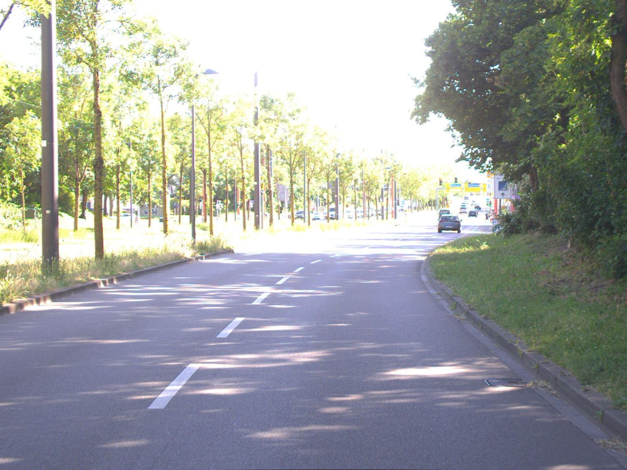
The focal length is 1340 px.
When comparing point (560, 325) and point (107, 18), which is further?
point (107, 18)

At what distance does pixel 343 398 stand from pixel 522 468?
324cm

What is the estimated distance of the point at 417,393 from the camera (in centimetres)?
1153

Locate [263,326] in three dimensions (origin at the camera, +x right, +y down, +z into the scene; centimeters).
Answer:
(-67, 122, 1803)

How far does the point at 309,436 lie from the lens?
9231 mm

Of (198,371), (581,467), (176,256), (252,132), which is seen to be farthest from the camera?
(252,132)

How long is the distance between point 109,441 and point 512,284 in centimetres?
1445

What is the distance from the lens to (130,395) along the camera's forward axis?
36.5 feet

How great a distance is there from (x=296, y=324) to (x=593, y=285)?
486 centimetres

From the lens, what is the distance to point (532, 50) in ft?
111

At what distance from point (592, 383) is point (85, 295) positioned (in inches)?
544

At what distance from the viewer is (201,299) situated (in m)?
23.0

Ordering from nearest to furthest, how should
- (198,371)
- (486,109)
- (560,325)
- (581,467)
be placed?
(581,467), (198,371), (560,325), (486,109)

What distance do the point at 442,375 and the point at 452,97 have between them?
30013 mm

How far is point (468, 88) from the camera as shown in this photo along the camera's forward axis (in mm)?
42337

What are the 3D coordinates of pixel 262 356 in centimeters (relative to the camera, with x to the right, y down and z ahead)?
(-54, 128, 1426)

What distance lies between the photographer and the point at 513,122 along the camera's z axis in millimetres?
40573

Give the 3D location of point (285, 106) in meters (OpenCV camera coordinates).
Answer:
(-1.45, -6.69, 70.27)

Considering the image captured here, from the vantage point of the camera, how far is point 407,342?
52.7 ft

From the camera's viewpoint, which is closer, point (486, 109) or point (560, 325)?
point (560, 325)

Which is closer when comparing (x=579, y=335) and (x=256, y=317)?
(x=579, y=335)

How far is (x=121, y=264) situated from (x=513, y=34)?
42.5 feet

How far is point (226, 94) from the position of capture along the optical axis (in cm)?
5110
